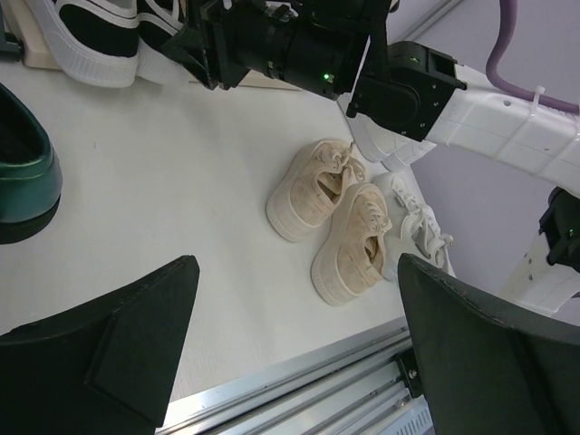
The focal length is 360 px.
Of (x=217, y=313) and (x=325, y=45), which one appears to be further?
(x=217, y=313)

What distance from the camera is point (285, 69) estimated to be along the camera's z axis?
0.302 m

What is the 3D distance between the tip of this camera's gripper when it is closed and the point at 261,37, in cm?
22.6

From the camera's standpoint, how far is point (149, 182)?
40.4 cm

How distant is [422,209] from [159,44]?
0.499 metres

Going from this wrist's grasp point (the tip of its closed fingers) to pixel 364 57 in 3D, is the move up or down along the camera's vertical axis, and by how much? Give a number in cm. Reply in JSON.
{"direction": "up", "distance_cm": 14.8}

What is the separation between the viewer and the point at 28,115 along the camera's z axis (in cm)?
25.4

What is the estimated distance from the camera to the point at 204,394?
351 mm

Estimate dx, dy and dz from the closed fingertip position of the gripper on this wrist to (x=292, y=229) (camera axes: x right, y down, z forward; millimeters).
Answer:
(-4, -3, 338)

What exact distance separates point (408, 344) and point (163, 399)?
0.563 meters

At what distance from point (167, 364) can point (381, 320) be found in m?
0.516

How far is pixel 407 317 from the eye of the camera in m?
0.137

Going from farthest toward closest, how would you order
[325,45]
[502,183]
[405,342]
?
[502,183] → [405,342] → [325,45]

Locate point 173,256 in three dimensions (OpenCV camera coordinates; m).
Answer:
(-0.133, 0.042, 0.388)

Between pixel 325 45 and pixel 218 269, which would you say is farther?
pixel 218 269

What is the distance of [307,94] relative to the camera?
714mm

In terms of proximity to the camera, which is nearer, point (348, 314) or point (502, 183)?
point (348, 314)

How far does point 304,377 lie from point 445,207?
25.30 inches

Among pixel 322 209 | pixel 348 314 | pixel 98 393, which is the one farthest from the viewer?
pixel 348 314

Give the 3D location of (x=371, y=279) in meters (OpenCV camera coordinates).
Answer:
(0.104, 0.083, 0.481)

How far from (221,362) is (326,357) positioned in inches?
6.32

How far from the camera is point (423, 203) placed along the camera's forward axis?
80.2 cm

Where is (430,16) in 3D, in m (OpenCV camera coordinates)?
(0.355, -0.528, 0.918)

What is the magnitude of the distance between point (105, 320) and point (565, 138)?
348 millimetres

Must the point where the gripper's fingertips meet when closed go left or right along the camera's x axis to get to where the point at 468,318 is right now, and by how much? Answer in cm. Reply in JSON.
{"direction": "right", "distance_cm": 4.2}

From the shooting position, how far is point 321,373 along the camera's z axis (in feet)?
1.509

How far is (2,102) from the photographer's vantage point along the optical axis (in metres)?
0.262
